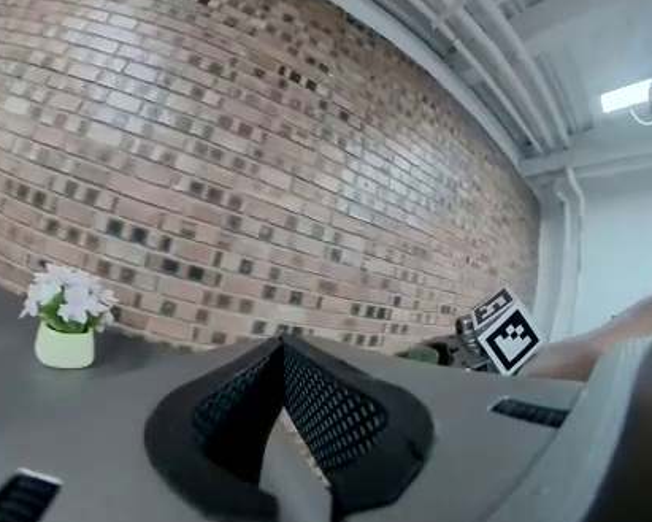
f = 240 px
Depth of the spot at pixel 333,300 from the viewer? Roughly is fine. 91 cm
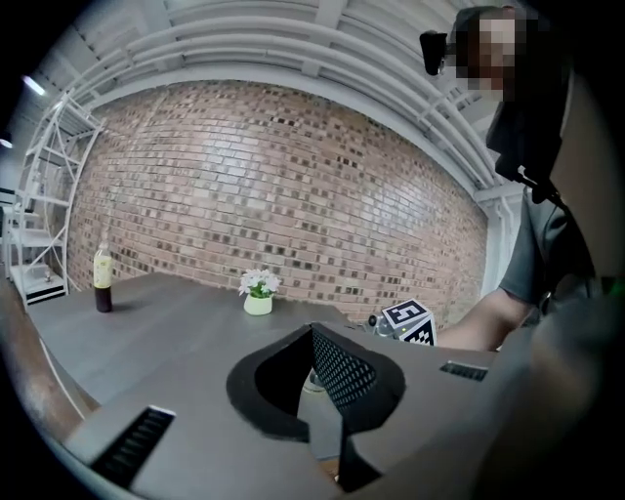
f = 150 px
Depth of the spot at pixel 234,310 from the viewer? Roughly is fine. 60 cm
